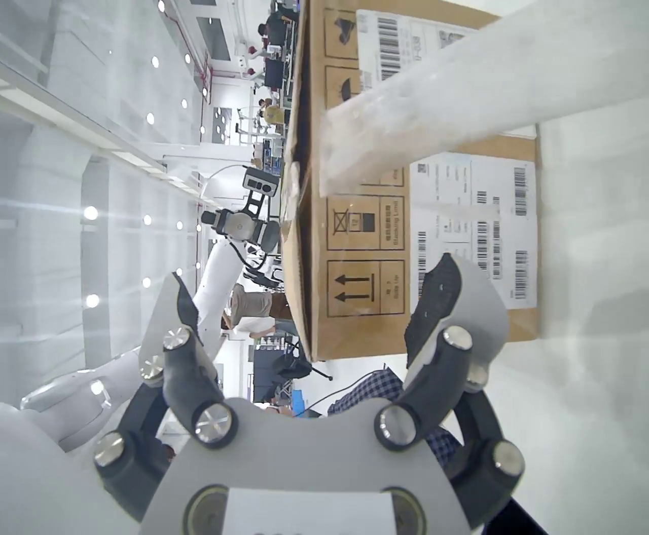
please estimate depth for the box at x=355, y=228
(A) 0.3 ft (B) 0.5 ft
B
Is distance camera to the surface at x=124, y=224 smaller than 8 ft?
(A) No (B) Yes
A
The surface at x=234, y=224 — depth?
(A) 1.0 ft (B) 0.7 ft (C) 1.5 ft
C
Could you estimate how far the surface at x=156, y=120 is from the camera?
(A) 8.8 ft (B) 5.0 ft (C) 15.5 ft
C
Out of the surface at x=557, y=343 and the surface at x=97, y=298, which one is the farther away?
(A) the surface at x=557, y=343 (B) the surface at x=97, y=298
B
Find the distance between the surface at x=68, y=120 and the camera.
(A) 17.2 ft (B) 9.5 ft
B
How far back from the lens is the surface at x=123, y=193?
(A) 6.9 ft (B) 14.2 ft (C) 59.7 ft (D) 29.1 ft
B
